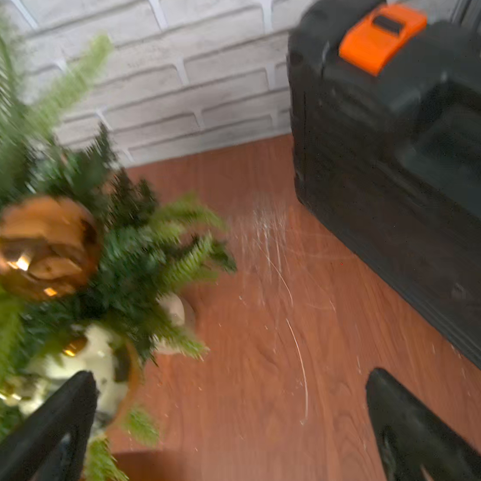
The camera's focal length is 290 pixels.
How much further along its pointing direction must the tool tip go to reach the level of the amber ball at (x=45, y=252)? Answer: Looks like 6.3 centimeters.
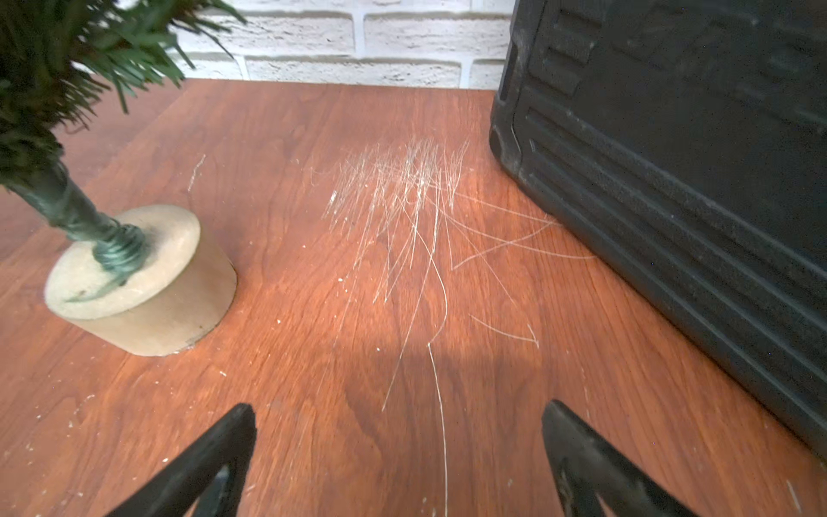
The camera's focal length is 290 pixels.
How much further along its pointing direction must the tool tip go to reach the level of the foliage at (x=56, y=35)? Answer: Looks like 4.5 centimeters.
